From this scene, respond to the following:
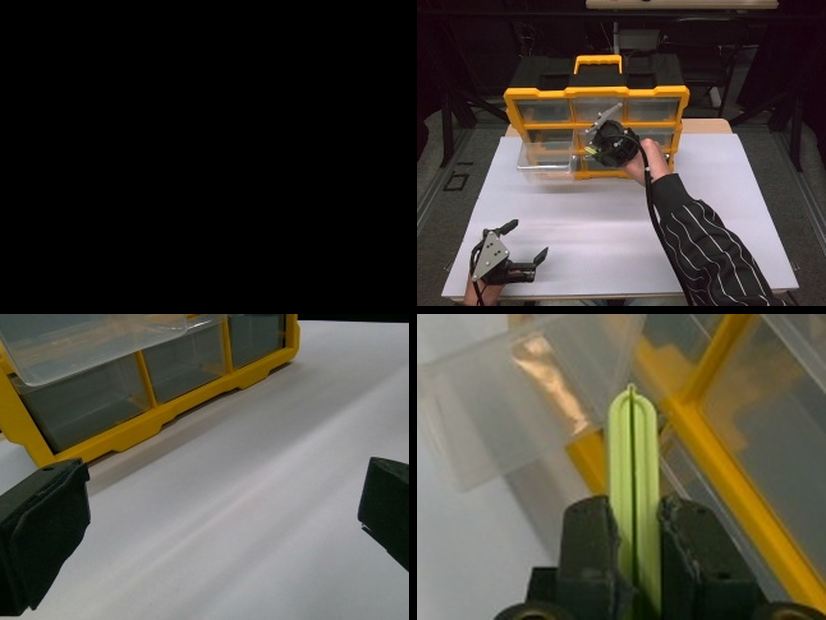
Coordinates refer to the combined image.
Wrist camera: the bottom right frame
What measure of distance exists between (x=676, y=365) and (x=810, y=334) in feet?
0.18

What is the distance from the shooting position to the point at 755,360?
189 mm

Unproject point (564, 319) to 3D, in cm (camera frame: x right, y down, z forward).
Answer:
(-1.5, -3.8, 13.7)

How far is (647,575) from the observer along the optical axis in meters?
0.09

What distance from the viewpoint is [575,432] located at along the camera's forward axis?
0.20 metres

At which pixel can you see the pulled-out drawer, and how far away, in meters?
(468, 356), 0.126 meters

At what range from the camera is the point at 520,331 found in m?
0.13

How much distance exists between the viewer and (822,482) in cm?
18.3

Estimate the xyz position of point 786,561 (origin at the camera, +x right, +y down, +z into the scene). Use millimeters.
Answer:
(64, 37, 203)

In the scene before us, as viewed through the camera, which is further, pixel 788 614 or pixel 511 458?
pixel 511 458

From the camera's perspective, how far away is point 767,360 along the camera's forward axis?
0.602 ft

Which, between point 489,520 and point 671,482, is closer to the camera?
point 671,482

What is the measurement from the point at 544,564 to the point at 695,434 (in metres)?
0.13

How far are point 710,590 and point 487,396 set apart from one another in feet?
0.32

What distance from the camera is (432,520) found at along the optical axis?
0.30 metres

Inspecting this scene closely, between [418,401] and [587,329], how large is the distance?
0.166 feet

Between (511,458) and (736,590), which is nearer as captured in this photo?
(736,590)

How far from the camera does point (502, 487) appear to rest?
12.61 inches
